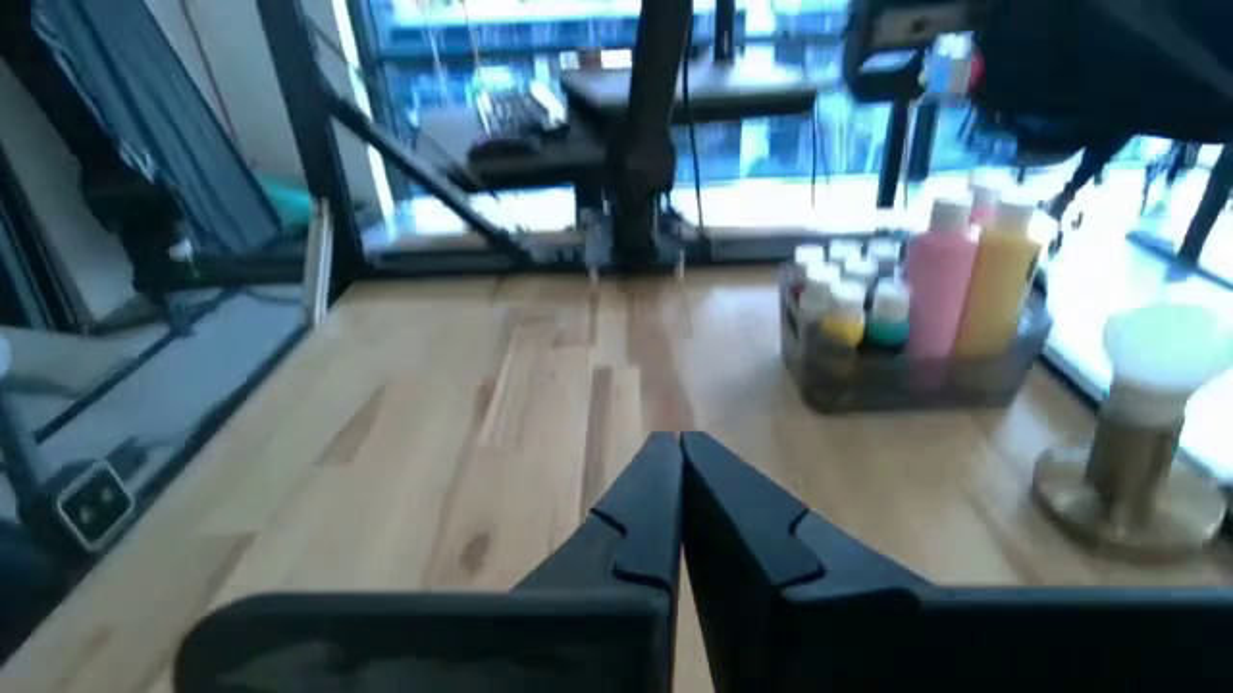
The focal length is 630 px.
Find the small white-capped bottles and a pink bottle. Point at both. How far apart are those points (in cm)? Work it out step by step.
Small white-capped bottles: at (842, 310), depth ≈ 48.2 cm
Pink bottle: at (943, 272), depth ≈ 47.5 cm
Difference in the image plane ≈ 8.0 cm
Depth difference = 48.2 - 47.5 = 0.7 cm
Distance = √(difference in the image plane² + depth difference²) = √(8.0² + 0.7²) = 8.0 cm
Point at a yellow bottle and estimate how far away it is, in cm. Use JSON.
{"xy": [1000, 272], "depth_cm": 47.1}
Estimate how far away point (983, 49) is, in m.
0.223
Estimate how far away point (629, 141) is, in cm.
68.9
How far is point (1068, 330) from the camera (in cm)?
57.8
